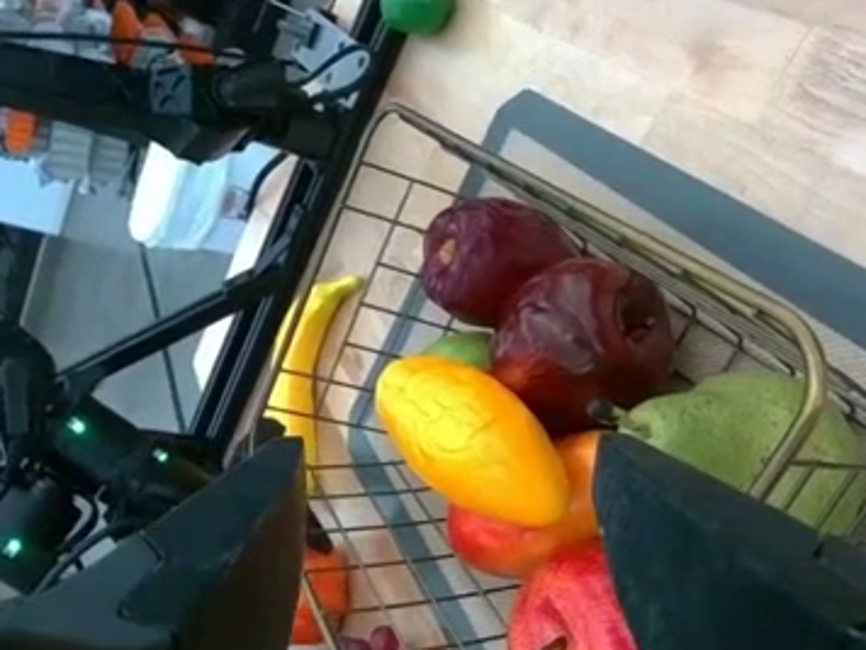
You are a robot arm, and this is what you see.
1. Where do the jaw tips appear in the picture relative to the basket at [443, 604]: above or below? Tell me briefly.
The jaw tips appear above the basket at [443, 604] in the picture.
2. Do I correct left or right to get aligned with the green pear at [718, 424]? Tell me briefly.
Hmm, right.
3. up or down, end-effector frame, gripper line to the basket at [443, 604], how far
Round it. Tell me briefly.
Offset is 27 centimetres down.
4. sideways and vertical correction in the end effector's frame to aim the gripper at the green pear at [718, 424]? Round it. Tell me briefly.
It's 10 centimetres right and 6 centimetres down.
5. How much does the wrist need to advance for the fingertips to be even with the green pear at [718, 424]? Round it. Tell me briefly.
It's 14 centimetres.
